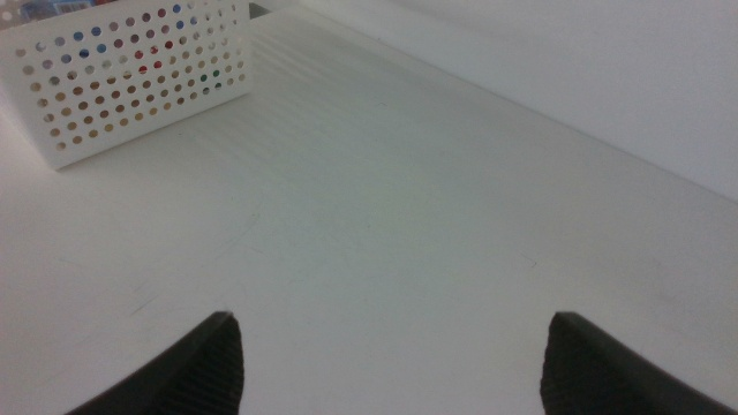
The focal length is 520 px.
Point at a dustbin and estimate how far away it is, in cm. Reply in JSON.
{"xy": [127, 80], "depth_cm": 52.1}
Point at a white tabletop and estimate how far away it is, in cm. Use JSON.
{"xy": [392, 231], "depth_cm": 48.1}
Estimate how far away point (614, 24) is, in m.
0.53
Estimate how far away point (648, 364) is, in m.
0.09
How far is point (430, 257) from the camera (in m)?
0.46
